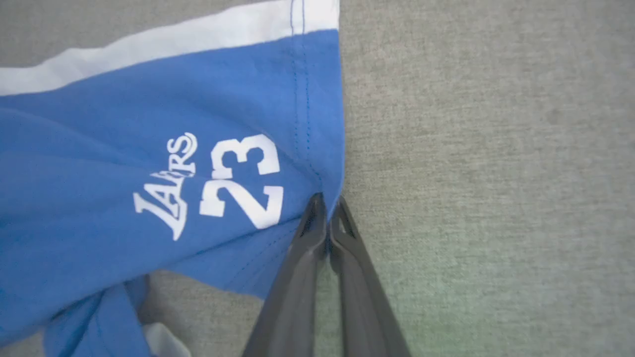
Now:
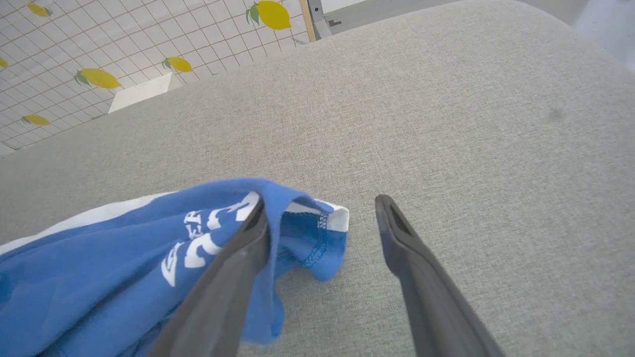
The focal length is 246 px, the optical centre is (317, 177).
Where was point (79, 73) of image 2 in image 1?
out of view
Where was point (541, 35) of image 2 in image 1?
out of view
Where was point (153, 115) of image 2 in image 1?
out of view
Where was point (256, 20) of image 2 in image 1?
out of view
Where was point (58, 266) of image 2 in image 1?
out of view
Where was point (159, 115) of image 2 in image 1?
out of view
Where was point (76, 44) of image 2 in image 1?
out of view
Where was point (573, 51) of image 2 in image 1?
out of view
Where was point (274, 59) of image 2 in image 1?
out of view
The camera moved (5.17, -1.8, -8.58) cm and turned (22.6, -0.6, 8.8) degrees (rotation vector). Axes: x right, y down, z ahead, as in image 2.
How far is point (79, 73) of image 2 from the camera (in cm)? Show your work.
Match in image 1: out of view, so can't triangulate
Depth: about 72.3 cm
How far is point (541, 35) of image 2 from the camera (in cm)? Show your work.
Match in image 1: out of view, so can't triangulate
Depth: about 24.2 cm
